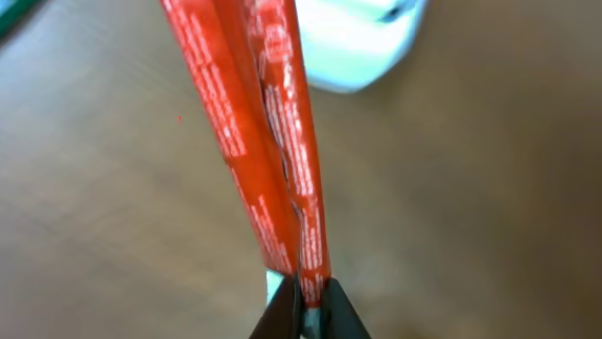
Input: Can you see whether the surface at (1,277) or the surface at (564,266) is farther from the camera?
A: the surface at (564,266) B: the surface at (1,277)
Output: A
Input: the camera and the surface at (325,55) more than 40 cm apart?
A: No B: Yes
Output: A
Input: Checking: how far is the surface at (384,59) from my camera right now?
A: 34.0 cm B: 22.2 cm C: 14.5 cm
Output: B
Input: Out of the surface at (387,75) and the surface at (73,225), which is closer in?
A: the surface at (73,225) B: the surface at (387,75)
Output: A
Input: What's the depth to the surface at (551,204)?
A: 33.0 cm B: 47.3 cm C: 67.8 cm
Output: A
